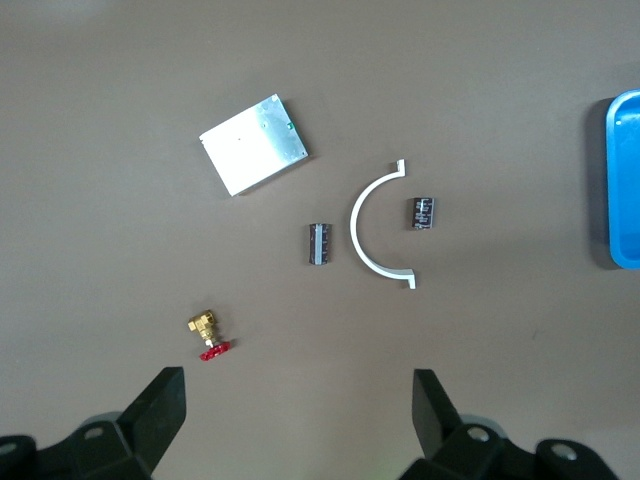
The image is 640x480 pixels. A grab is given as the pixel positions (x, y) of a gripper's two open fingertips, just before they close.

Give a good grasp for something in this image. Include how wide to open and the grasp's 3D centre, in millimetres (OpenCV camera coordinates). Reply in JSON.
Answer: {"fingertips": [[199, 338], [222, 330]], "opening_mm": 43, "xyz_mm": [-187, 150, 645]}

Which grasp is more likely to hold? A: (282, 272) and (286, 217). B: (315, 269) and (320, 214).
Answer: B

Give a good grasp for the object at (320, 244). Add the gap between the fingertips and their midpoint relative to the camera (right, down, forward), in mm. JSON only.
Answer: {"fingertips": [[304, 242], [333, 243]], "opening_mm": 46, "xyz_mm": [-6, -3, 617]}

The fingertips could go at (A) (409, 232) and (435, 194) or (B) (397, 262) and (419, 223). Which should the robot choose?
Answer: A

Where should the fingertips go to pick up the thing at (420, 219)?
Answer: [[405, 212], [435, 213]]

